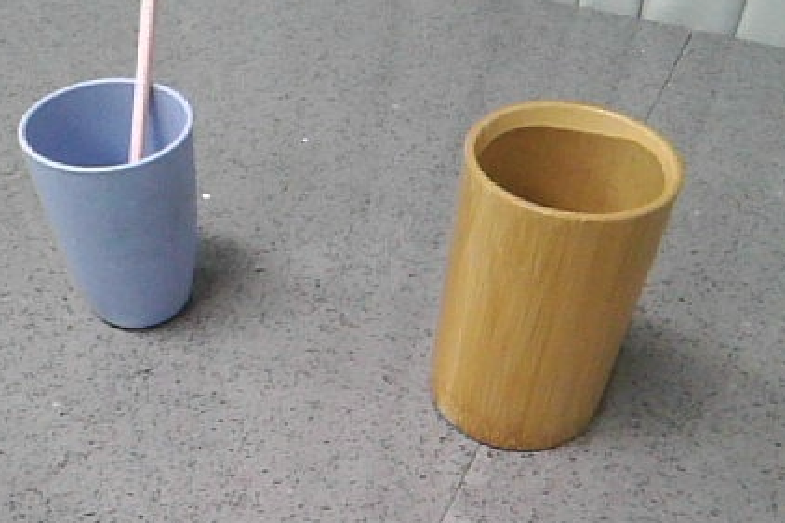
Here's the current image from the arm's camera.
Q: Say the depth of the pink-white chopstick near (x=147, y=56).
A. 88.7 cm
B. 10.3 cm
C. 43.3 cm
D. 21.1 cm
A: C. 43.3 cm
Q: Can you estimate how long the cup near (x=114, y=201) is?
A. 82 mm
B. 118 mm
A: B. 118 mm
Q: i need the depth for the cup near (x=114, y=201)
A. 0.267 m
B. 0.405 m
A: B. 0.405 m
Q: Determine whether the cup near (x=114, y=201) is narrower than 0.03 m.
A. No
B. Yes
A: A. No
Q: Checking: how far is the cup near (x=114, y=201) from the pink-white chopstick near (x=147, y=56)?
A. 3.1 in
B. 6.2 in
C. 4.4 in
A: A. 3.1 in
